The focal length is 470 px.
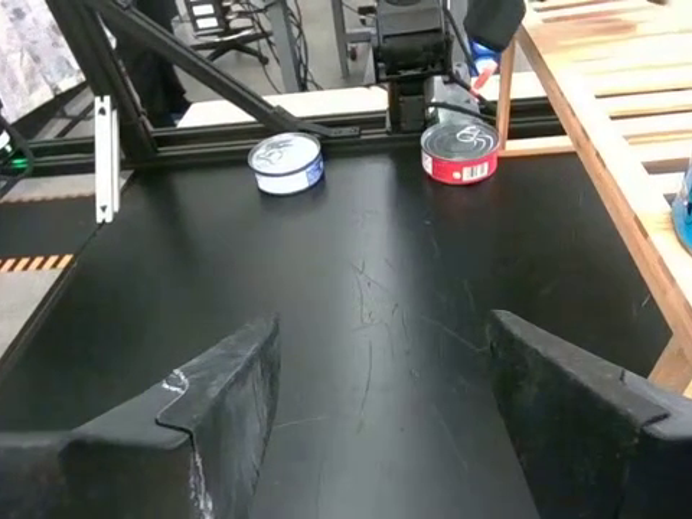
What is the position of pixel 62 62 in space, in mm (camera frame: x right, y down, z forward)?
(-1773, -1233, 2904)

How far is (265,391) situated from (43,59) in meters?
3.423

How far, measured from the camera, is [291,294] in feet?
1.445

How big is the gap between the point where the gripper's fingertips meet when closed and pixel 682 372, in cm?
14.4

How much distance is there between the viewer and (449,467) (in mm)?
304

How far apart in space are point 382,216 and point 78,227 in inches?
15.74

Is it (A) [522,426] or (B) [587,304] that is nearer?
(A) [522,426]

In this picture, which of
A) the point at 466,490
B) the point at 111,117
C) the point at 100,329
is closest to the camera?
the point at 466,490

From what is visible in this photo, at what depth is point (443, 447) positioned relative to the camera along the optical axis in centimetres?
31.3

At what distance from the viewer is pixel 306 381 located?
36.8 centimetres

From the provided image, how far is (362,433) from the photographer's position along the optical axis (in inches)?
12.97

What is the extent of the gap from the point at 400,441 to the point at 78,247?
451mm

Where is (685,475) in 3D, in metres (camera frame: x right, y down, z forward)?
(0.038, 0.024, 0.051)

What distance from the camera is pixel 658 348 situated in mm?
344

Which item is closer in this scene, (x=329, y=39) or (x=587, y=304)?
(x=587, y=304)

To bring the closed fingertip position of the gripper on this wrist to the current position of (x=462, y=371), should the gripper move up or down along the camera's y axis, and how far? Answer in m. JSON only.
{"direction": "down", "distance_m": 0.067}

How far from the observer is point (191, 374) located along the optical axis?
0.240ft

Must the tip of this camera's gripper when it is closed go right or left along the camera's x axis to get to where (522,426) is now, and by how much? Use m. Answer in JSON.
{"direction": "right", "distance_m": 0.021}

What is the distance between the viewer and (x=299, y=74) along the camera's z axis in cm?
180.0

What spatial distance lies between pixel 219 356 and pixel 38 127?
10.833 ft

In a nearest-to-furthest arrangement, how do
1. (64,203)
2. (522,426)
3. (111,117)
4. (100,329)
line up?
(522,426)
(100,329)
(111,117)
(64,203)

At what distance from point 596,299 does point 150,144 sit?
0.562 m

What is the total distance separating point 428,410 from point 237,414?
11.24 inches

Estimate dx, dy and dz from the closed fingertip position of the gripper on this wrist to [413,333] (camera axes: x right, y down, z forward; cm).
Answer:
(4.4, 4.4, 27.6)

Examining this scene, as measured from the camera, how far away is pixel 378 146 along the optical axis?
597 millimetres

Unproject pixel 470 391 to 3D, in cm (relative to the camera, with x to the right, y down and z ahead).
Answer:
(9.1, 9.6, 34.0)
